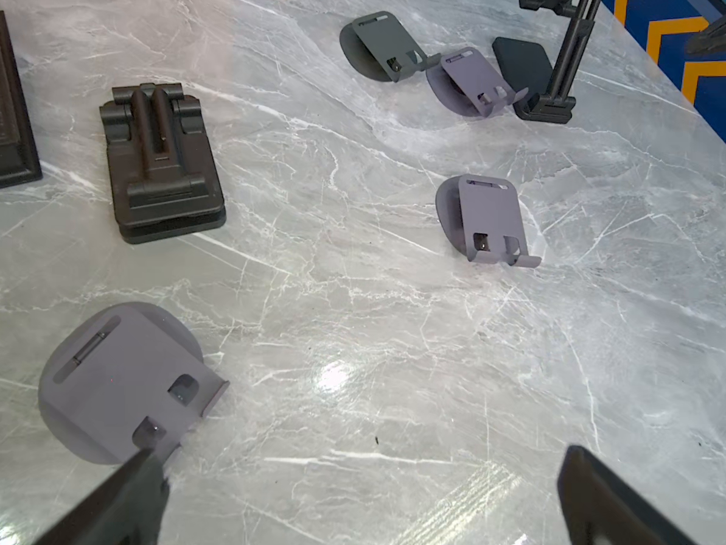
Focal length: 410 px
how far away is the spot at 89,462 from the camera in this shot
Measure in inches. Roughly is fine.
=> 9 inches
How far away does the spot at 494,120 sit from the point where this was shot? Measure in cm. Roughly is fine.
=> 42 centimetres
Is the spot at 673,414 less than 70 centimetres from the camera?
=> Yes
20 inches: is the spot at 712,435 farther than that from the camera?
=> No
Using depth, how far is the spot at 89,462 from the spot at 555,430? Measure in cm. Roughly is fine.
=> 30 centimetres
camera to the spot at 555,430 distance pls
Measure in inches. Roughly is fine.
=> 12 inches
